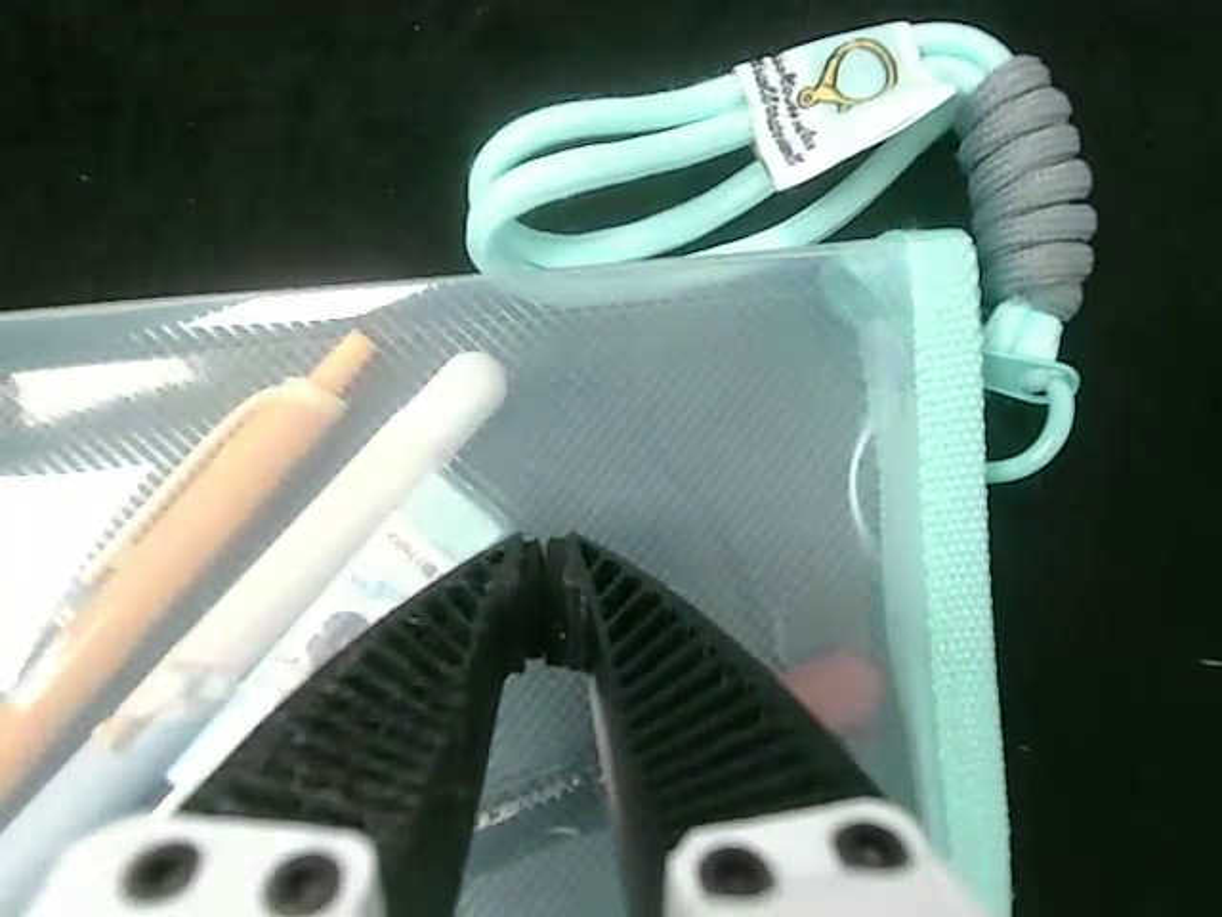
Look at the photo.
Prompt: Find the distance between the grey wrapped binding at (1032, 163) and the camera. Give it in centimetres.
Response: ~13.4 centimetres

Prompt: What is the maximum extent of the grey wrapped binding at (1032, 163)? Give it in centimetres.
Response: ~4.0 centimetres

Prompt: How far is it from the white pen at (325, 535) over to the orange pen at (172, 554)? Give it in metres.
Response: ~0.024 metres

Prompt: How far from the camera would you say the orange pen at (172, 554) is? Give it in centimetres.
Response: ~13.8 centimetres

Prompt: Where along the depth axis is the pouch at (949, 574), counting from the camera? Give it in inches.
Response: ~5.2 inches

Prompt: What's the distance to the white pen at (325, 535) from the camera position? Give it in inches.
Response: ~5.5 inches

